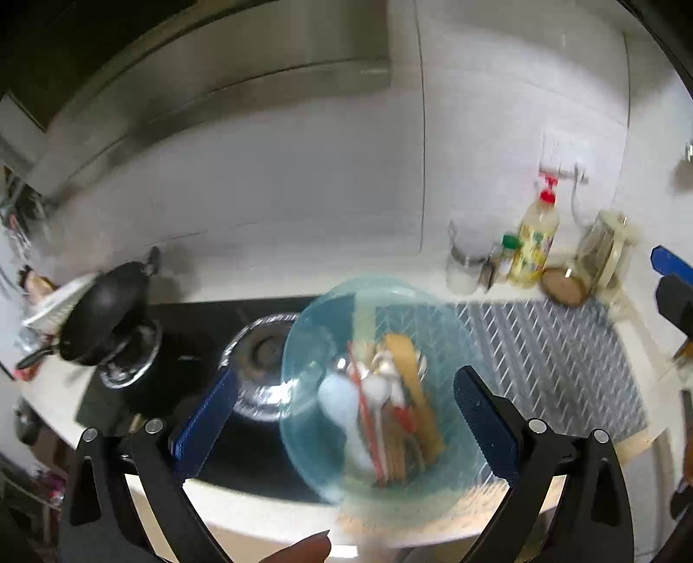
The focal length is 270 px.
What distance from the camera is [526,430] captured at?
61 mm

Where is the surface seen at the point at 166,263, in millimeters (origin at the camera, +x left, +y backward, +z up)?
(505, -622, 86)

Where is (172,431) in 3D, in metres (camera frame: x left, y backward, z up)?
(0.054, -0.062, -0.043)

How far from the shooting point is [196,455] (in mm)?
64

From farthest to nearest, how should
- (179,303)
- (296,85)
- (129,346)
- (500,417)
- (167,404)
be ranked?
(179,303) > (129,346) > (167,404) > (296,85) > (500,417)

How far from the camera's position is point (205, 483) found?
0.961 ft

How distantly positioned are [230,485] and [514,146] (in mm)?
783

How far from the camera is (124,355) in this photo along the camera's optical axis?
1.463 ft

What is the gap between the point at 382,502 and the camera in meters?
0.267

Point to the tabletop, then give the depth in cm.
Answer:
(269,515), 26.2 cm

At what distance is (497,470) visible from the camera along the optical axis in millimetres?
63

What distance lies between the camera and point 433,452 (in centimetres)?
30.0

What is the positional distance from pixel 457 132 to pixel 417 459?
1.780 feet

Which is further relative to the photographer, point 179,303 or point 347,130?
point 179,303

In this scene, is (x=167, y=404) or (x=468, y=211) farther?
(x=468, y=211)

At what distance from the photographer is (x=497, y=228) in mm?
532

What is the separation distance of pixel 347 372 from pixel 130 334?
1.610 ft

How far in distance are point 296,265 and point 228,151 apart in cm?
30.4
